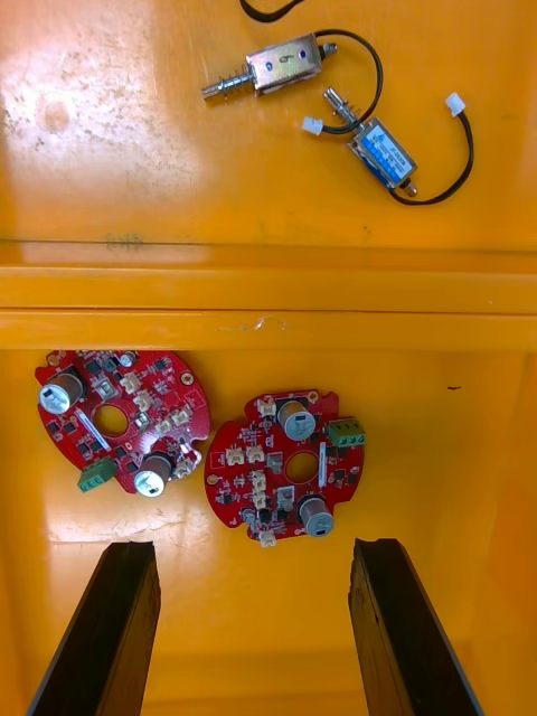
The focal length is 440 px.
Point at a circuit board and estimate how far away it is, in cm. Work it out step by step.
Location: (159, 401)
Edge pixels: (42, 421), (209, 423)
Span in the image = √((209 - 42)² + (423 - 421)²) = 167 px
Real span ≈ 9.0 cm
Depth = focal length × real span / span in the image = 440 × 9.0 / 167 = 23.7 cm
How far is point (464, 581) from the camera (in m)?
0.287
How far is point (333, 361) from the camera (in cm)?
23.8
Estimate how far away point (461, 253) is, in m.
0.224
